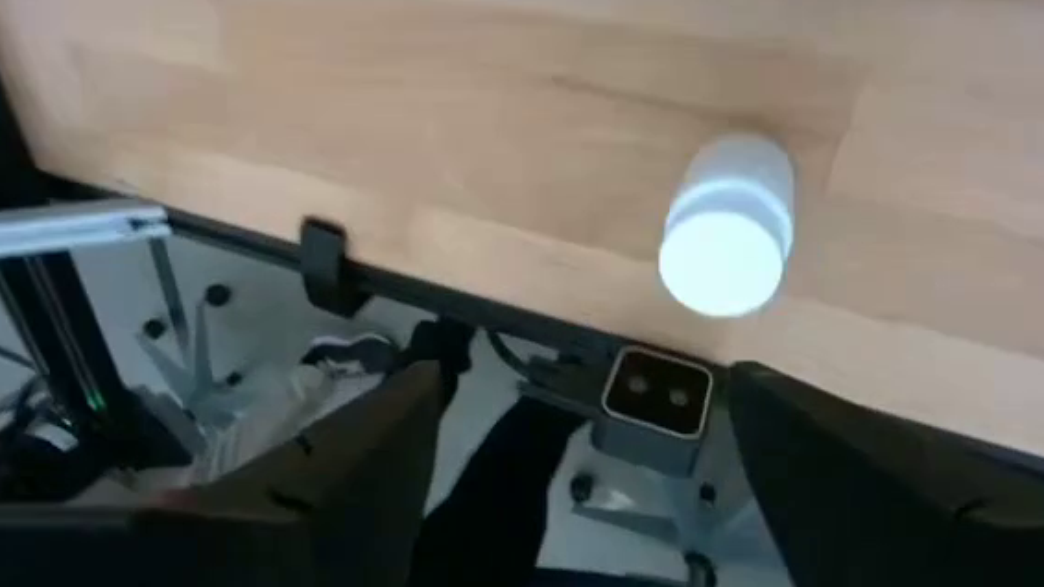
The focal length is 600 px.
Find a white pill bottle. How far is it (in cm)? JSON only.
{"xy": [729, 222], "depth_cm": 17.0}
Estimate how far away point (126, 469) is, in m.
0.52
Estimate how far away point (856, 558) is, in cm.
7.1
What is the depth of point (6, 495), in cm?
43.9
